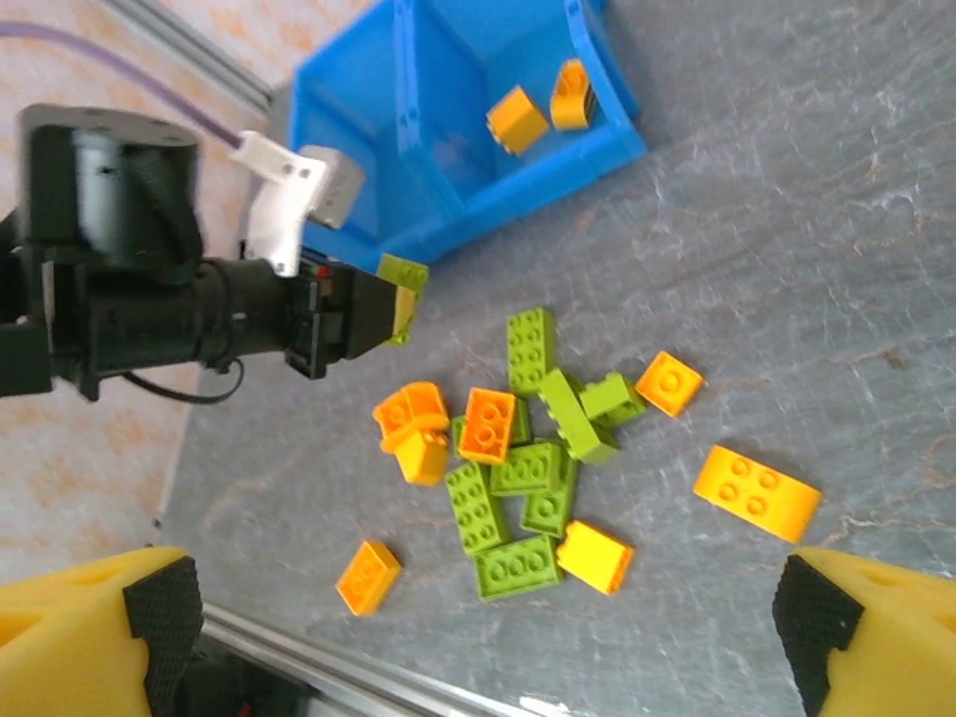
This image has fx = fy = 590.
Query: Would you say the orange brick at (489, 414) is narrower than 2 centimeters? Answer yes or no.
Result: no
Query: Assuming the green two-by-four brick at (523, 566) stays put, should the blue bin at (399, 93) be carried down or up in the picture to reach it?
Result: down
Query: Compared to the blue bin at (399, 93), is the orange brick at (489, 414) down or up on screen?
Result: down
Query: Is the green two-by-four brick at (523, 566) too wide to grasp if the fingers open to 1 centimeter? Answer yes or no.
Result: yes
